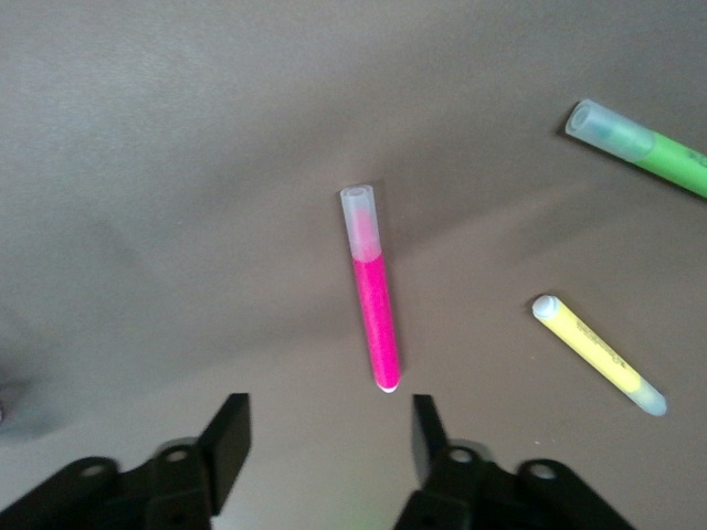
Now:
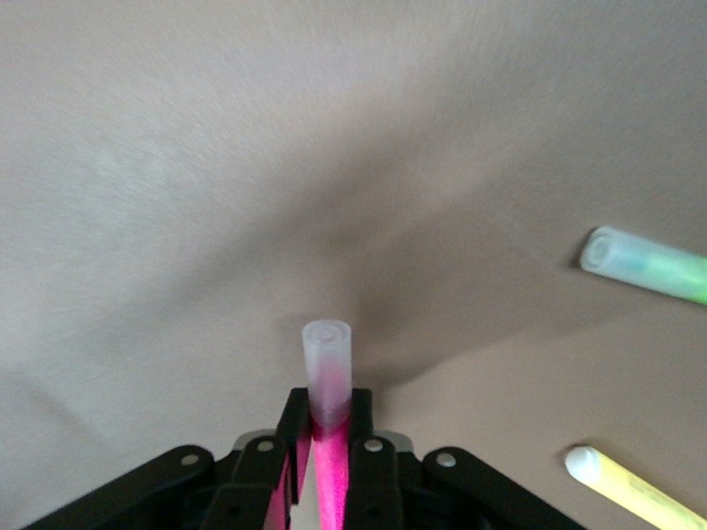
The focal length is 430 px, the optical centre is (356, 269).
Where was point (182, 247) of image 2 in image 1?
[249, 92]
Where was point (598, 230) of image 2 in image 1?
[583, 102]
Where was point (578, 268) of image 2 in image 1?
[562, 134]
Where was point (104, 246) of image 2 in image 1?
[180, 86]
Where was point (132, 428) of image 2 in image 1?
[176, 268]
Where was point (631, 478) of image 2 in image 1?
[579, 322]
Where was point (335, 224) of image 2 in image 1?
[380, 80]
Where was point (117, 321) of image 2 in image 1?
[180, 160]
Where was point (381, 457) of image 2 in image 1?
on the gripper
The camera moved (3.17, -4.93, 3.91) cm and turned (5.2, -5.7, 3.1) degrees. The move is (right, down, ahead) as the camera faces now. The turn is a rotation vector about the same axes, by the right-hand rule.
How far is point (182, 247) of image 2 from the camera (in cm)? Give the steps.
In image 1: (249, 92)
Lens distortion: small
Without the rotation = (249, 92) rotated by (-5.2, 5.7, -3.1) degrees = (288, 144)
Shift in x = 288 - 182 = 106 px
Pixels from centre = 288 - 356 = -68 px
Depth = (focal length * move right - pixels from centre * move ahead) / shift = (430 * 3.17 - (-68) * 3.91) / 106 = (1363.1 - (-265.88)) / 106 = 1628.98 / 106 = 15.4 cm
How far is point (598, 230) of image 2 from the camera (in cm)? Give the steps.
In image 1: (583, 102)
Lens distortion: small
Without the rotation = (583, 102) rotated by (-5.2, 5.7, -3.1) degrees = (623, 124)
Shift in y = 124 - 230 = -106 px
Pixels from centre = 124 - 269 = -145 px
Depth = (focal length * move down - pixels from centre * move ahead) / shift = (430 * (-4.93) - (-145) * 3.91) / (-106) = (-2119.9 - (-566.95)) / (-106) = -1552.95 / (-106) = 14.7 cm
